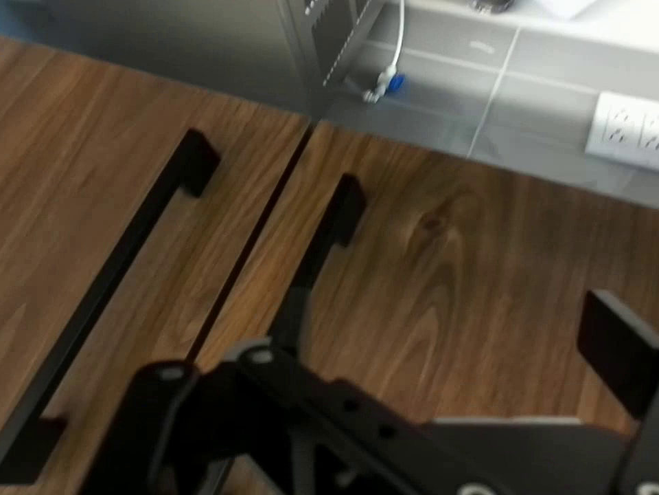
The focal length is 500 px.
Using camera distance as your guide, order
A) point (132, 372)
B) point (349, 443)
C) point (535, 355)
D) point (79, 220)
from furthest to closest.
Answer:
point (79, 220) > point (132, 372) > point (535, 355) > point (349, 443)

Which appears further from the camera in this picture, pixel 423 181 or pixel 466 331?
pixel 423 181

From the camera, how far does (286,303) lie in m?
0.144

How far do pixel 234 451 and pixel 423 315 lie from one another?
17.3cm

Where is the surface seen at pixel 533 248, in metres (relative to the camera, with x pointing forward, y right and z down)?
(0.279, 0.114, 0.001)

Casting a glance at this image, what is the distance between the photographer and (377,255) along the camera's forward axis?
29.3 centimetres

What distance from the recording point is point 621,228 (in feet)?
0.902

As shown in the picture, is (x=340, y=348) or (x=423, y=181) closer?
(x=340, y=348)

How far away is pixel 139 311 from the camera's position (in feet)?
0.995

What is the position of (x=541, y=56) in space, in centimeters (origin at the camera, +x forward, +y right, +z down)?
(73.0, 31.1, -28.1)

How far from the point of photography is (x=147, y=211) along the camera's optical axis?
0.294 meters

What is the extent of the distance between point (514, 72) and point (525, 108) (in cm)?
6.5

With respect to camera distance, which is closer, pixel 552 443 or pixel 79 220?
pixel 552 443

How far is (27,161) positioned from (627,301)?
39.5 centimetres

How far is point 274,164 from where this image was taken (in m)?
0.330

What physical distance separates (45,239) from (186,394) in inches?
11.11

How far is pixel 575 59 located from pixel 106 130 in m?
0.650

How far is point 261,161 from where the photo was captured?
33.3cm

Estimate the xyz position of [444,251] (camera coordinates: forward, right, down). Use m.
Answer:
(0.287, 0.066, 0.002)

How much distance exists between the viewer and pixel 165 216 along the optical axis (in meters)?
0.327

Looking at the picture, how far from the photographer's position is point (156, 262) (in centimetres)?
31.5

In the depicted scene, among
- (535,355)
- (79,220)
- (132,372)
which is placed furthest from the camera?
(79,220)

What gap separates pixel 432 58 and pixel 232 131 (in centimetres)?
51.7
